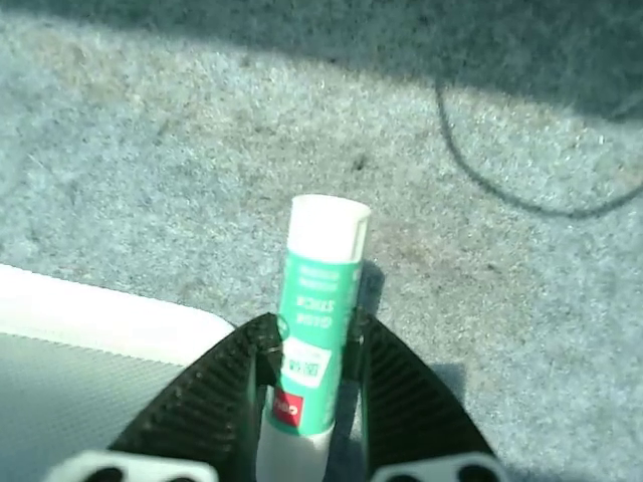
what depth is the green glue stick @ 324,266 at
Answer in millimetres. 115 millimetres
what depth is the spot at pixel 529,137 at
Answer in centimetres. 17 centimetres
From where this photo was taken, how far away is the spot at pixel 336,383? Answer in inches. 5 inches
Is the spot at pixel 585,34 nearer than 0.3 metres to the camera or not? yes
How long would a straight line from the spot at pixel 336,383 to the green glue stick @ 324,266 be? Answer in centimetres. 3 centimetres
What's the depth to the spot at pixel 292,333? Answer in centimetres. 12 centimetres
